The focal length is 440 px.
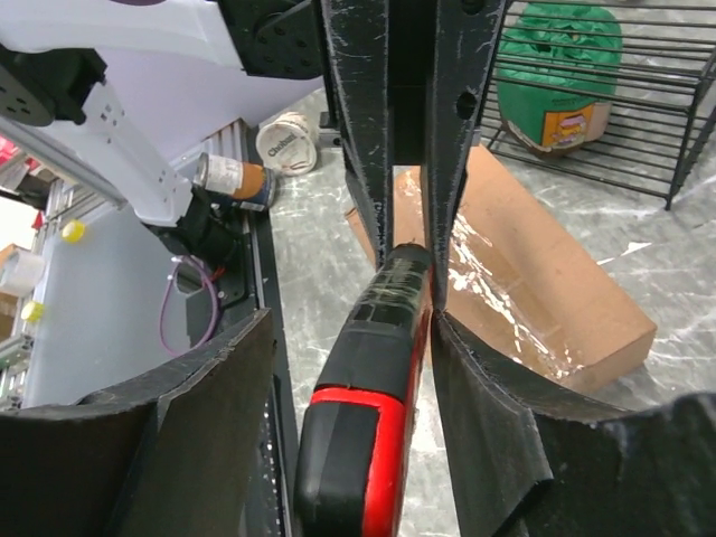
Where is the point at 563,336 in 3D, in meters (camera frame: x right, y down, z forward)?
(0.153, 0.054, 0.340)

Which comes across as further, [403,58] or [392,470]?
[403,58]

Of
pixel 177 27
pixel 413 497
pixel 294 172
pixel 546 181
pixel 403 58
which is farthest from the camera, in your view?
pixel 294 172

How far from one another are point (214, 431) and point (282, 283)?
540 mm

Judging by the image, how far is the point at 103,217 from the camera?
91.6 centimetres

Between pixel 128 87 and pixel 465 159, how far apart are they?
77.3 cm

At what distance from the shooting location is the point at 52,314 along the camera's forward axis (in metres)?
0.846

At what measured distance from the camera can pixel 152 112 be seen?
79.5 cm

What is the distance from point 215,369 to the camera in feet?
0.310

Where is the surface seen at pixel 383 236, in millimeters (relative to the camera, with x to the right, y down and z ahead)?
(7, -12, 179)

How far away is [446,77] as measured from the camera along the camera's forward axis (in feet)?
0.502

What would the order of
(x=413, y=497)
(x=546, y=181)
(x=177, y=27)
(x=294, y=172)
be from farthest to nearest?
1. (x=294, y=172)
2. (x=546, y=181)
3. (x=413, y=497)
4. (x=177, y=27)

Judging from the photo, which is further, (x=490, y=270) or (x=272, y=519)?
(x=272, y=519)

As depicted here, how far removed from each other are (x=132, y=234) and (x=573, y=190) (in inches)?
30.23

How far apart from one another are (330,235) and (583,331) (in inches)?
14.78

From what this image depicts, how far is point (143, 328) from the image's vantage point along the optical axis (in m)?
0.710

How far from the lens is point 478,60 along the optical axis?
15.0 cm

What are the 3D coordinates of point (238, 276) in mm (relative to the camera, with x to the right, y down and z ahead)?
(-191, 16, 658)

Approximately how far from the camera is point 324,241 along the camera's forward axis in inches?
24.63

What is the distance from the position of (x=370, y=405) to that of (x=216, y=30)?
0.259 meters

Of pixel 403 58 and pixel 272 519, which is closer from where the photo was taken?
pixel 403 58

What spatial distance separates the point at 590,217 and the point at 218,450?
1.571 feet

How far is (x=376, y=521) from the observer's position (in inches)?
2.87
